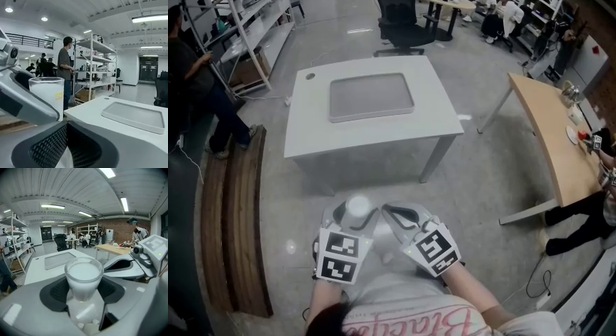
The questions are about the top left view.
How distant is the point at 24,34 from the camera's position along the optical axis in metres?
5.24

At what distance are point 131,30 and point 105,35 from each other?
1.13 meters

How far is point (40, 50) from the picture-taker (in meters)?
6.70

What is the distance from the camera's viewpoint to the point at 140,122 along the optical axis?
0.41 m

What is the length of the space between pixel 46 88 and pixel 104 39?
4179mm

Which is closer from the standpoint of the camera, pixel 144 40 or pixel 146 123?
pixel 146 123

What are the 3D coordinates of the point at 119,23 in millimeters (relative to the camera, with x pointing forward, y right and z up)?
(2780, 1344, 2160)

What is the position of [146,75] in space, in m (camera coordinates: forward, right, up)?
(5.864, 4.511, 0.577)

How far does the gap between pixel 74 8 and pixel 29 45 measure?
18.873ft

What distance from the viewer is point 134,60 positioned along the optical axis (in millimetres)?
5563

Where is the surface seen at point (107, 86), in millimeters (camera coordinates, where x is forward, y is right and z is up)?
(3809, 1021, -114)

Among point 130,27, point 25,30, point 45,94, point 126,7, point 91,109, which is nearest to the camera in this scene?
point 45,94

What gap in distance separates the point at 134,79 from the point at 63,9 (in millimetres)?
5816

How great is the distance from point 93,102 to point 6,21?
25.137ft

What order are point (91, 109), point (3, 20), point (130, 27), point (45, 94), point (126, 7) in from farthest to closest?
point (3, 20), point (130, 27), point (126, 7), point (91, 109), point (45, 94)

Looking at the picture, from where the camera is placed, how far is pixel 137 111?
532 mm

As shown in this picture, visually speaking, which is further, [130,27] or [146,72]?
[146,72]

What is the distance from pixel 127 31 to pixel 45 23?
19.191ft

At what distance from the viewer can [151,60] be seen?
18.143 ft

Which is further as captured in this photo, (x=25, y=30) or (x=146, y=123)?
(x=25, y=30)

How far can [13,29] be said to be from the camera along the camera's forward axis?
4419 millimetres

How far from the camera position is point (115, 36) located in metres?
3.71

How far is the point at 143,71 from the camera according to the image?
19.511ft
